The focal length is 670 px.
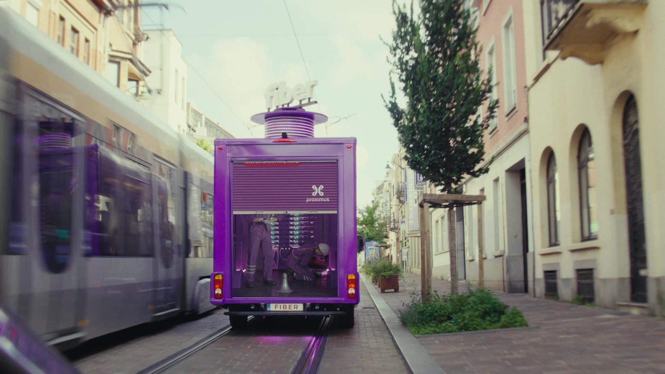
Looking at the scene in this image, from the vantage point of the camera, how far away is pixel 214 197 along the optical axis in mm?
10055

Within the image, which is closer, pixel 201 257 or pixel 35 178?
pixel 35 178

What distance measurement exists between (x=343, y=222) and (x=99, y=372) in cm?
426

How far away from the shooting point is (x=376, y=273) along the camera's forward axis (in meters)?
22.2

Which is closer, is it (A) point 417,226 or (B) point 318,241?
(B) point 318,241

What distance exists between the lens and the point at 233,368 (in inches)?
276

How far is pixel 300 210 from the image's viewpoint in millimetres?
10148

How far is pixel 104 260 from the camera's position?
7.78 metres

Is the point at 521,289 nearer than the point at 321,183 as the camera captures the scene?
No

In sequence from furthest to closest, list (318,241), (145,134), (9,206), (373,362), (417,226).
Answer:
(417,226) → (318,241) → (145,134) → (373,362) → (9,206)

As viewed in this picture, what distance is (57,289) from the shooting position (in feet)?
21.3

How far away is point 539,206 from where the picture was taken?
16.1 metres

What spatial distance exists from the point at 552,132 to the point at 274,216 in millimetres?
7113

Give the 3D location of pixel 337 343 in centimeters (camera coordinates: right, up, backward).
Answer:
(6, -217, -933)

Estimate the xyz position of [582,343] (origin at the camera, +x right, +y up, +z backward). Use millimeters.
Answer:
(2822, -1766, -7621)

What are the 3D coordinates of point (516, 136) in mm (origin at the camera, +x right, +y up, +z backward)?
(4901, 1342, -17969)

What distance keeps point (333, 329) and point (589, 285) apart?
492cm

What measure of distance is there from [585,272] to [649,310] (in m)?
3.12

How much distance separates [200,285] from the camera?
1256 centimetres

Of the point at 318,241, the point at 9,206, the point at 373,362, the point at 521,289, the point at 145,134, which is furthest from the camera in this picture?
the point at 521,289

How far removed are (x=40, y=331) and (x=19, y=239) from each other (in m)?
0.92

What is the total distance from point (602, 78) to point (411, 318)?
17.3 ft

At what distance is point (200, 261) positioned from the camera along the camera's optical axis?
1259 centimetres
